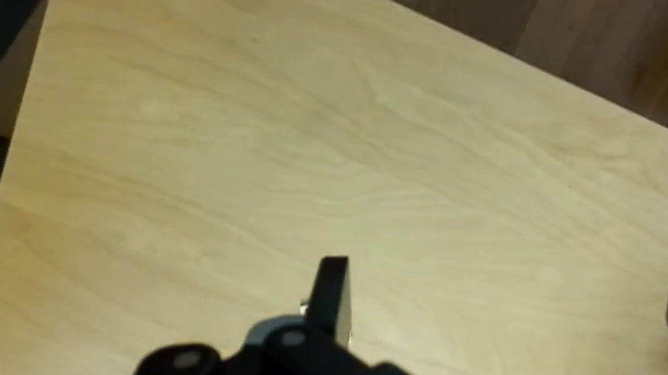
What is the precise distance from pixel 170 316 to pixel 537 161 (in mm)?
398

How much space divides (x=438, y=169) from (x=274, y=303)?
215mm

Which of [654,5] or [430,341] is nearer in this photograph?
[430,341]

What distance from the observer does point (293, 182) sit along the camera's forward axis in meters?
0.58

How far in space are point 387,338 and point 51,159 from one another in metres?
0.37

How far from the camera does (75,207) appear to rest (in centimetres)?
60.3

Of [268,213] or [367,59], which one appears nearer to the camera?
[367,59]

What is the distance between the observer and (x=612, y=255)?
569mm

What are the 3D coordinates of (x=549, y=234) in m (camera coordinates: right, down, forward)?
(0.212, 0.046, 0.570)

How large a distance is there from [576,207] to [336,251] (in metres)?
0.24

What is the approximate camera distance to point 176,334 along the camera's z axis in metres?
0.63

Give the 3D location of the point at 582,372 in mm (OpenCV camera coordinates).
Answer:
(264, 197, 608)

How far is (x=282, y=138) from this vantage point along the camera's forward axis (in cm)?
56.8

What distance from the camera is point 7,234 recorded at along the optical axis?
2.021ft

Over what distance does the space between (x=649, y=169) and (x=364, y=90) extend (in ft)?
0.92

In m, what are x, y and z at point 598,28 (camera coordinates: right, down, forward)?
(0.561, -0.339, 1.225)

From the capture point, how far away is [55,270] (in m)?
0.62

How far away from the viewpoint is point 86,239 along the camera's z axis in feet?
2.01

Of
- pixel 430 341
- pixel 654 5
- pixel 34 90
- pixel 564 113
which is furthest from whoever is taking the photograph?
pixel 654 5

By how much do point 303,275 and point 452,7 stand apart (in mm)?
834

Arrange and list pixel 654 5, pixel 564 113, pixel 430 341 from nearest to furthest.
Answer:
pixel 564 113 → pixel 430 341 → pixel 654 5

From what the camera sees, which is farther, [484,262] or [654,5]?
[654,5]

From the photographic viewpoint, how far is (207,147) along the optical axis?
0.58 metres
